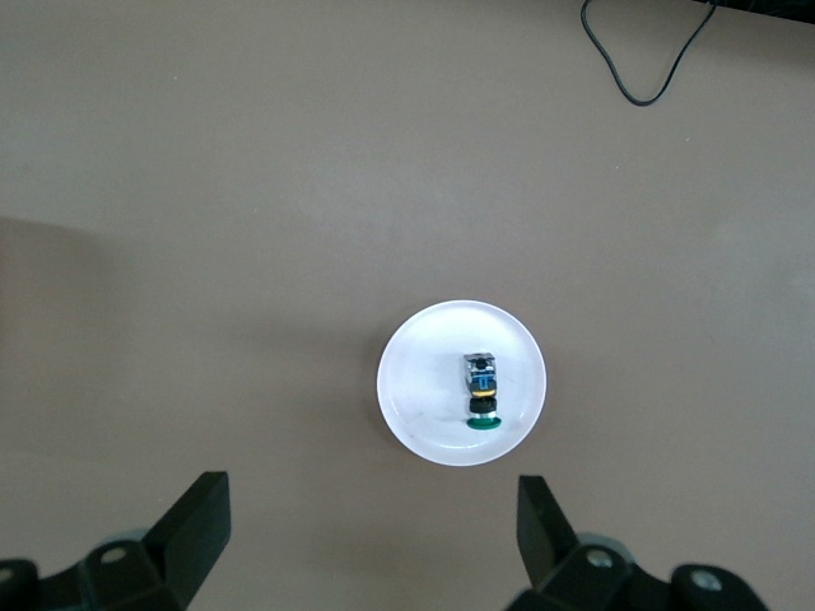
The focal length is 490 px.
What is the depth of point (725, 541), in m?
0.578
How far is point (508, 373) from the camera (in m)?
0.547
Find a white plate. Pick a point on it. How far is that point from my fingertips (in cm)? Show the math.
Where the fingertips would meet: pixel (378, 486), depth ≈ 16.4 cm
White plate: pixel (420, 381), depth ≈ 54.9 cm
Ahead = object depth − fingertip depth = 54.9 − 16.4 = 38.5 cm
Right of the fingertips ≈ 2.2 cm
Down from the fingertips ≈ 2.2 cm
Distance = √(ahead² + right² + down²) = √(38.5² + 2.2² + 2.2²) = 38.6 cm
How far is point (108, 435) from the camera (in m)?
0.554
